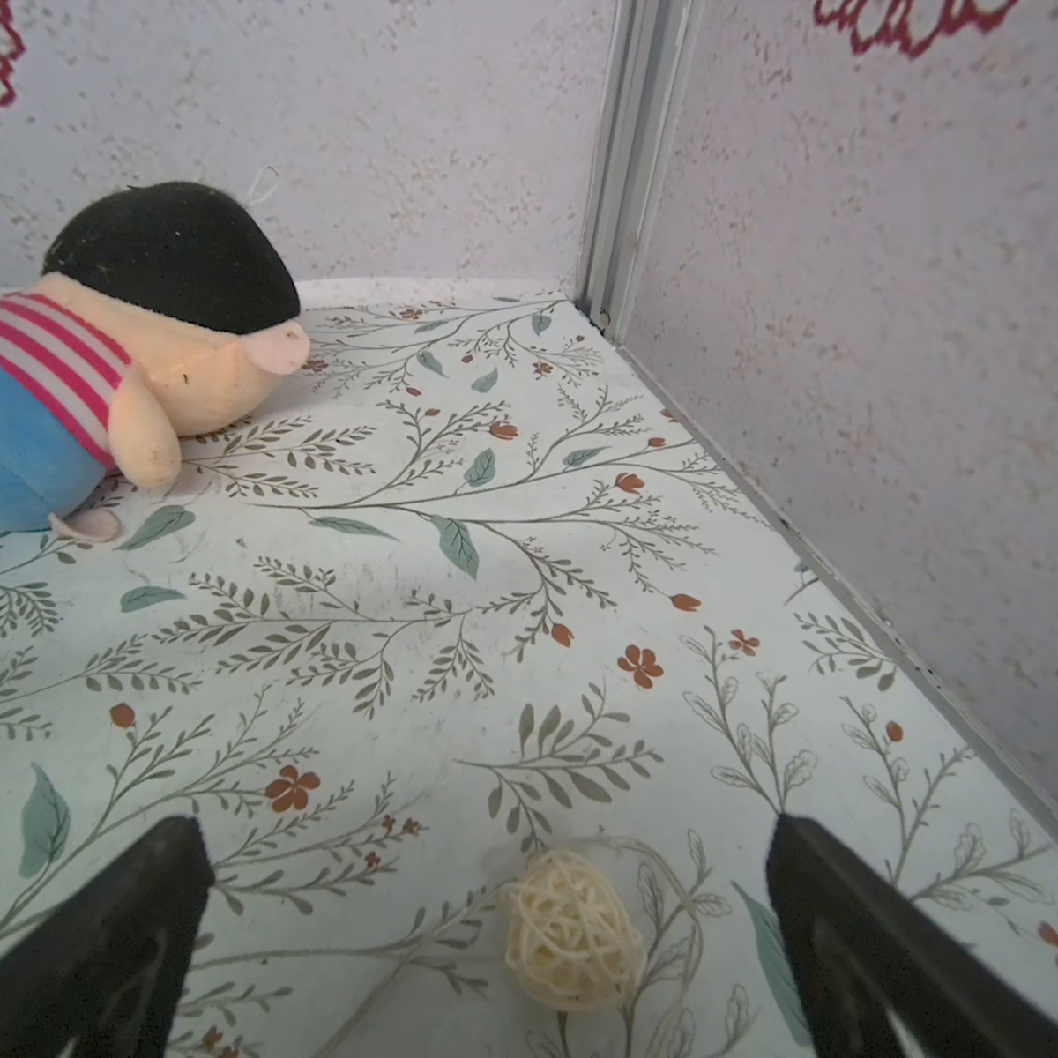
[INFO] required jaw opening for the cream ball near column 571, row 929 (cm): 3.0
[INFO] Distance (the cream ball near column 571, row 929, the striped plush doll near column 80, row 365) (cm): 24.7
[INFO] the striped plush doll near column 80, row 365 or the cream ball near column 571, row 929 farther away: striped plush doll
